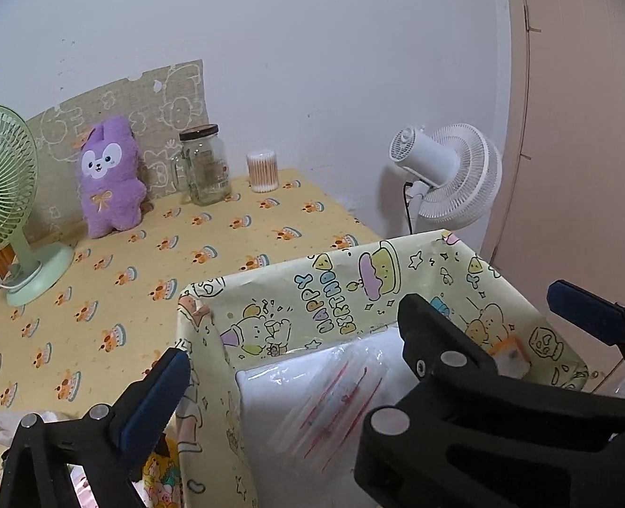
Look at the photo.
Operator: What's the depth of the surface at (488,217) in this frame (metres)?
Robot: 1.100 metres.
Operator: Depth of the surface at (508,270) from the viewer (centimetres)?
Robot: 107.4 centimetres.
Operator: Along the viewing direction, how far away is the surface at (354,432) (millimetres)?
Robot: 166 millimetres.
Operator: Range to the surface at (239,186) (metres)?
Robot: 0.584 metres.
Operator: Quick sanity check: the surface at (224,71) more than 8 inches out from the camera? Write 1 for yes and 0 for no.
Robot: 1
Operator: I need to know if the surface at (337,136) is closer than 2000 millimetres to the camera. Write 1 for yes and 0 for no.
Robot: 1
